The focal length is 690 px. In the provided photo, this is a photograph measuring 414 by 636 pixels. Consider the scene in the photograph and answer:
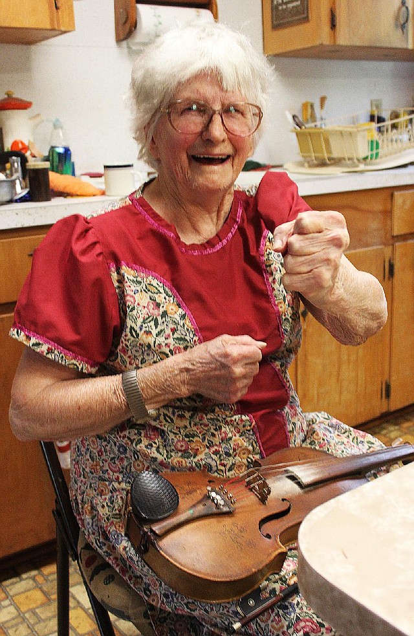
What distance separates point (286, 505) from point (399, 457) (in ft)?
0.75

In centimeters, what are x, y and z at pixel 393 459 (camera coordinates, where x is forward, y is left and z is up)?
(113, -31, -23)

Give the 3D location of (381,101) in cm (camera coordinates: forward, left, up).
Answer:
(349, -89, 110)

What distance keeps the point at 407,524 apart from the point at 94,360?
66 centimetres

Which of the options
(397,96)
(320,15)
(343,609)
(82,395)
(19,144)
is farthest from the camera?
(397,96)

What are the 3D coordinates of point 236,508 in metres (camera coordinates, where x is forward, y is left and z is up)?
(1.00, -0.04, -0.28)

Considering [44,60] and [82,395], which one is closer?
[82,395]

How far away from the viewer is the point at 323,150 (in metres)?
2.76

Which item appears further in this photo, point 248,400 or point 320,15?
point 320,15

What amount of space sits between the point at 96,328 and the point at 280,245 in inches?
13.0

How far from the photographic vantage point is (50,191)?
80.6 inches

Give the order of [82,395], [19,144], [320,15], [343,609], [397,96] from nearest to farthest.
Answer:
[343,609] → [82,395] → [19,144] → [320,15] → [397,96]

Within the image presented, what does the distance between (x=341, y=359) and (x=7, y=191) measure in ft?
4.41

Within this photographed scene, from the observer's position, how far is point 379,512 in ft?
2.00

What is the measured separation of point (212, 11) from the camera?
2.77 m

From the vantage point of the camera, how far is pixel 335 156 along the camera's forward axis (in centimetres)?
273

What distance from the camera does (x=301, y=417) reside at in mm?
1345

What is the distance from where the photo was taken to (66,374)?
3.71 feet

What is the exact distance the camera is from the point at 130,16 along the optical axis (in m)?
2.53

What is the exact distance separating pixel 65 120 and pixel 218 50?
1.50m

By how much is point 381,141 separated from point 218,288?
181 cm

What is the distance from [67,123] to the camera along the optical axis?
2.55m

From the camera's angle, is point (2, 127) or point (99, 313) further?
point (2, 127)
